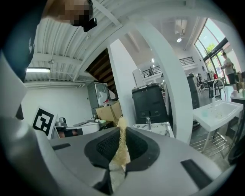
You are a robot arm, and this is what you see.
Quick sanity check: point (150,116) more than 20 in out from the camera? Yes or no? yes
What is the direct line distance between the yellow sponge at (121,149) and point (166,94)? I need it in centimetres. 138.6
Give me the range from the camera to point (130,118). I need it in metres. 1.153
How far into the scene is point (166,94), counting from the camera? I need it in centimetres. 108.4
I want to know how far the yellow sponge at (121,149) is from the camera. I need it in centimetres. 9.6
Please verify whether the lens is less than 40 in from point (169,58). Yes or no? yes
